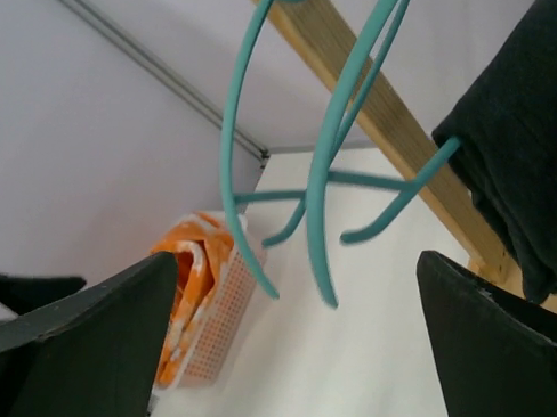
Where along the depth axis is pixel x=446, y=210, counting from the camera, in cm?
Approximately 45.5 cm
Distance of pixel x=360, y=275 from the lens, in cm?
Approximately 73.5 cm
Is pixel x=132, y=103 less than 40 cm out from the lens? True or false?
False
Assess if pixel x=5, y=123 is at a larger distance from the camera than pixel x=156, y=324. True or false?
True
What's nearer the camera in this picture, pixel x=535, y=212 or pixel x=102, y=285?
Pixel x=102, y=285
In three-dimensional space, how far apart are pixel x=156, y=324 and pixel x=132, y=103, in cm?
Approximately 89.9 cm
